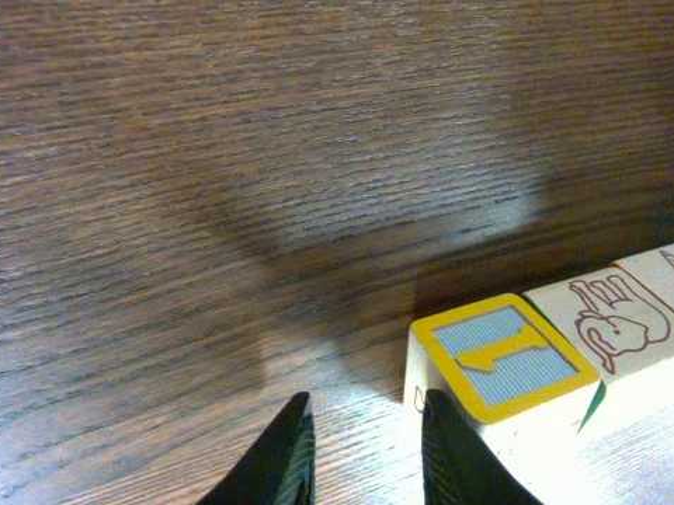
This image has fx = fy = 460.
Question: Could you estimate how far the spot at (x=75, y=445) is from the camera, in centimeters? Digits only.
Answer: 9.4

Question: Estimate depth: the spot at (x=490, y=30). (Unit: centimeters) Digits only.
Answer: 9.8

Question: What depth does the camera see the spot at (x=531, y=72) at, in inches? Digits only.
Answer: 4.1

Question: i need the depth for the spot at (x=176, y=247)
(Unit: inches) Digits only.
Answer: 3.5

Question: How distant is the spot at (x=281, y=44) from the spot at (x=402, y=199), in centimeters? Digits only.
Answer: 4.0

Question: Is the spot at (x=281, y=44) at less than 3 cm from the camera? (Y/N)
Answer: N.

